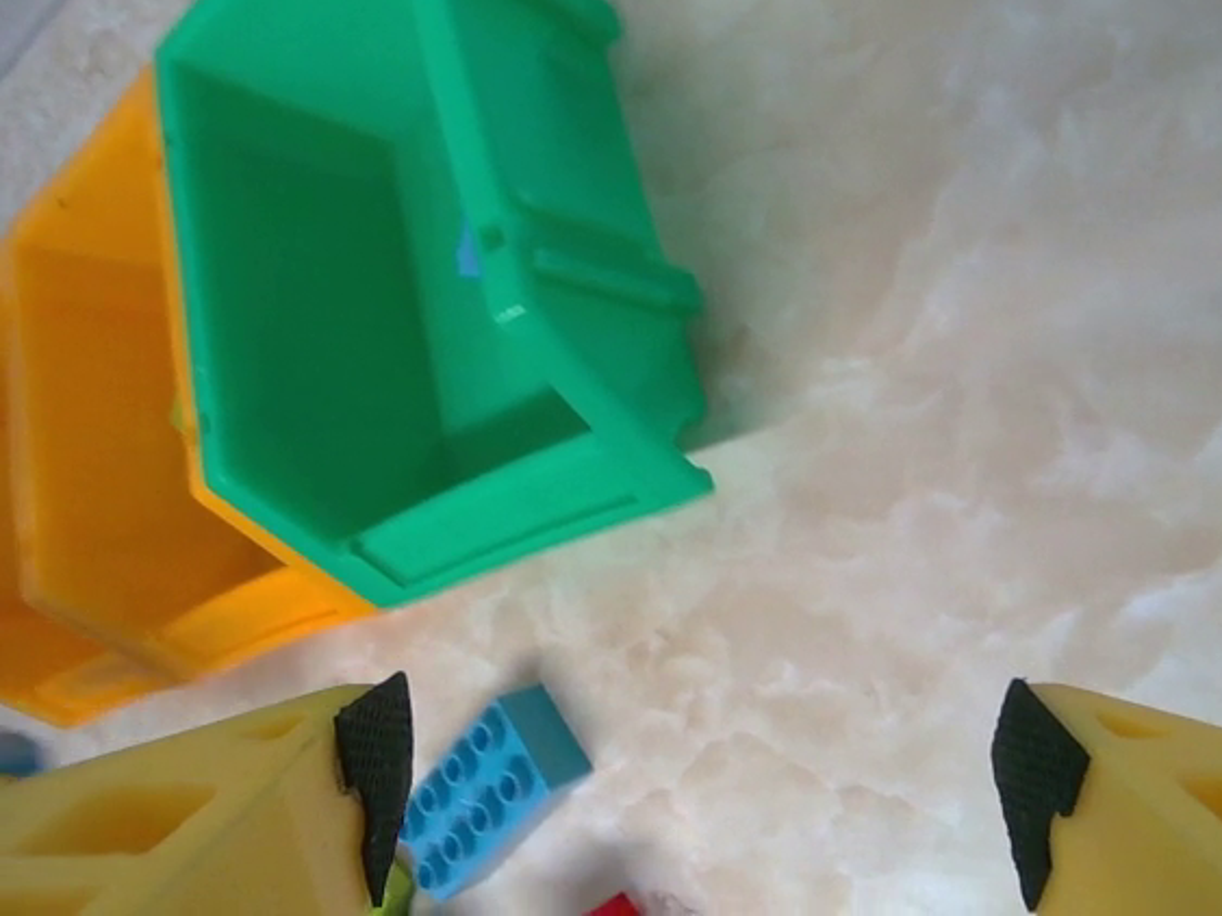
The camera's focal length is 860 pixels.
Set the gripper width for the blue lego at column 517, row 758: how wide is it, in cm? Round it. 3 centimetres
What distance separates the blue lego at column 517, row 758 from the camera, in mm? 242 millimetres
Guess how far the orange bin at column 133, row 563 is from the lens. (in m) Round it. 0.30 metres
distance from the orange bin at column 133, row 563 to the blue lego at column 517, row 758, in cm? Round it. 17 centimetres
